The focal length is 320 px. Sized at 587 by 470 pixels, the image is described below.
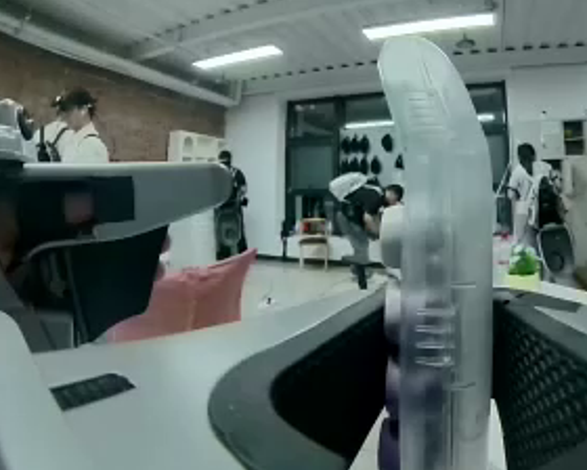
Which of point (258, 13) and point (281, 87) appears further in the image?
point (281, 87)

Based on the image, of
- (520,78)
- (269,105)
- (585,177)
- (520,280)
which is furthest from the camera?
(269,105)

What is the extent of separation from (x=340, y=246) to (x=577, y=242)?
9.837 ft

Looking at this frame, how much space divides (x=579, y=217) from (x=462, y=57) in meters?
2.535

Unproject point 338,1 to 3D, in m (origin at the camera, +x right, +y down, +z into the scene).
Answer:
(0.217, -1.911, 2.216)

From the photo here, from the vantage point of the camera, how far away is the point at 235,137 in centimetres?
537.8

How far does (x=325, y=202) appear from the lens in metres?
4.798

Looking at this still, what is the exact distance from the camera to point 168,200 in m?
0.168

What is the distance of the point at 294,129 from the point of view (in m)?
4.992

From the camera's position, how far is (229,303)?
1591 millimetres

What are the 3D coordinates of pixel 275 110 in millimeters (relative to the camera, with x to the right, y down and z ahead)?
(-365, -1886, 4920)

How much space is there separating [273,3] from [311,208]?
9.707 ft

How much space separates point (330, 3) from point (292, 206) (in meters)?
3.218

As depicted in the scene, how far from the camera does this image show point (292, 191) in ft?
16.699

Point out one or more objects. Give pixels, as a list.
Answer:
- translucent calculator (437, 225)

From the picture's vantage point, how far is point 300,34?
10.774 feet

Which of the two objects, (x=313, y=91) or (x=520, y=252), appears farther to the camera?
(x=313, y=91)

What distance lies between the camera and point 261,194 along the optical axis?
5204 millimetres
